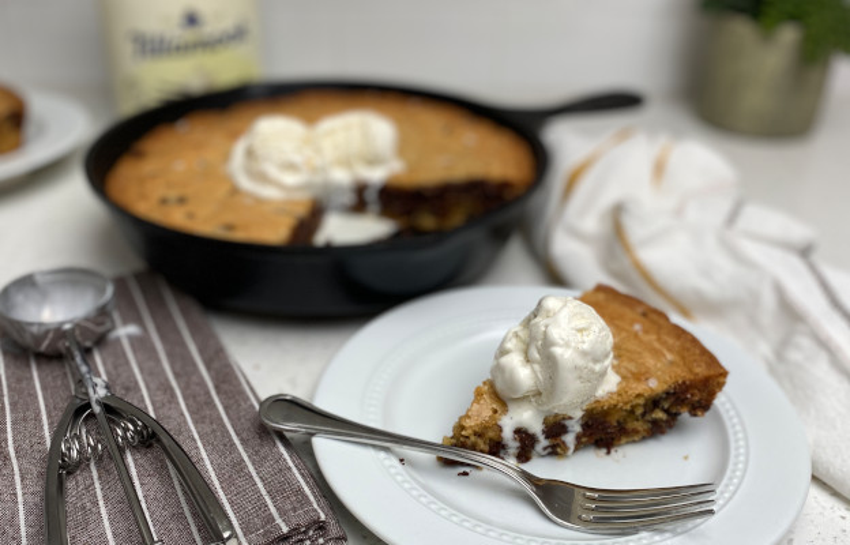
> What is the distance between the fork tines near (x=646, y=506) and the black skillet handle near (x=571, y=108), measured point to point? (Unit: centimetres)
32
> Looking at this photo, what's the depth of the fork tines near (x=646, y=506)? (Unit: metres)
0.50
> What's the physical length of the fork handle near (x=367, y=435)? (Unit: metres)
0.12
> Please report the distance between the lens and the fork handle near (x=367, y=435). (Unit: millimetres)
523
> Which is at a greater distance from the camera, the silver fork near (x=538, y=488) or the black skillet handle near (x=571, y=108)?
black skillet handle
